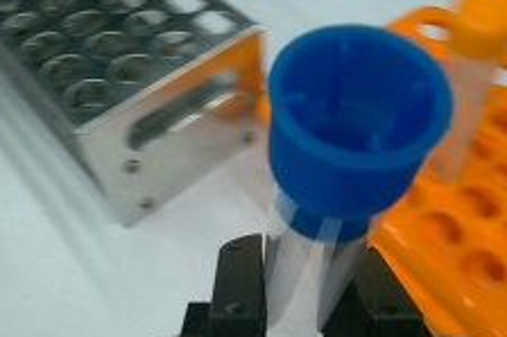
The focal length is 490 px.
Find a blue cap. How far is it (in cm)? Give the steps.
Pixel: (358, 91)
Edges: (334, 28), (382, 211)
Size in pixels = √((382 − 334)² + (211 − 28)²) = 189 px
Physical size ≈ 2.1 cm
Distance from the camera = focal length × physical size / size in pixels = 490 × 2.1 / 189 = 5.4 cm
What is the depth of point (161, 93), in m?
0.22
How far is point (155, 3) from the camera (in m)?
0.25
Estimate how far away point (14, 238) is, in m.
0.27
